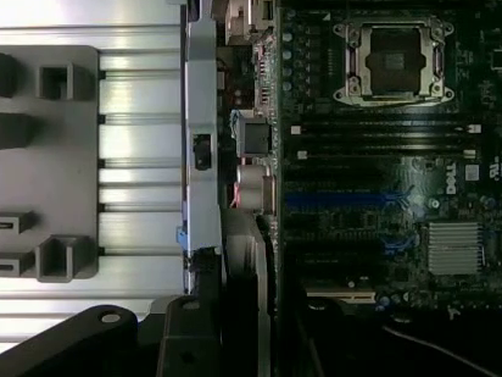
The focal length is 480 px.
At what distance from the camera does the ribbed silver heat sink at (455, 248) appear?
40.1 cm
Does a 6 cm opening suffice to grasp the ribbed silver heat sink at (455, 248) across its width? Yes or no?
Yes
